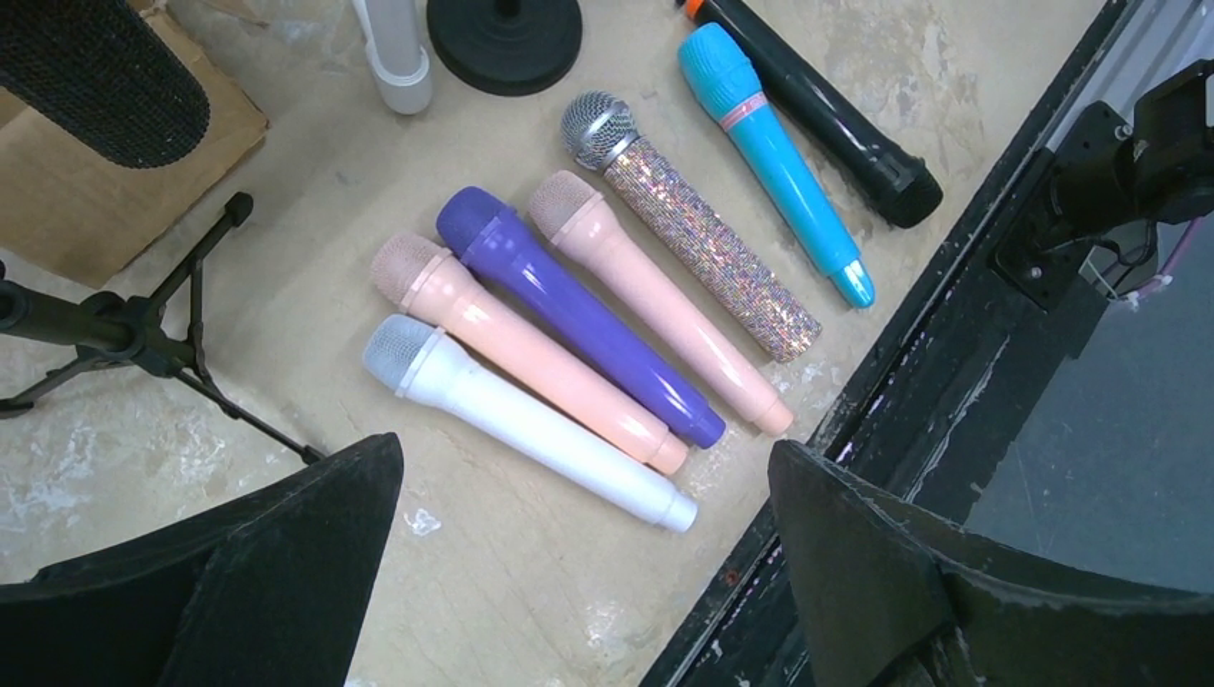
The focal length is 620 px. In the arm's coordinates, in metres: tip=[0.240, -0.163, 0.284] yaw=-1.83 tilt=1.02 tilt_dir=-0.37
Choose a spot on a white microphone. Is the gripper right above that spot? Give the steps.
White microphone: at (523, 421)
Where the gripper would land: (531, 448)
Gap right in the image: about -0.007 m
Gap up in the image: about 0.017 m
Image right, in the arm's axes = (cos(yaw), sin(yaw)) = (cos(-1.83), sin(-1.83)) = (-0.256, -0.967)
Image up, in the arm's axes = (-sin(yaw), cos(yaw)) = (0.967, -0.256)
Move = gap right * image right + gap up * image up = -0.007 * (-0.256, -0.967) + 0.017 * (0.967, -0.256) = (0.018, 0.002) m
Target = tip + move = (0.240, -0.163) + (0.018, 0.002) = (0.258, -0.161) m
Distance to move = sqrt(0.018^2 + 0.002^2) = 0.018 m
Lined up (within 0.02 m)? 0.018 < 0.02, so yes
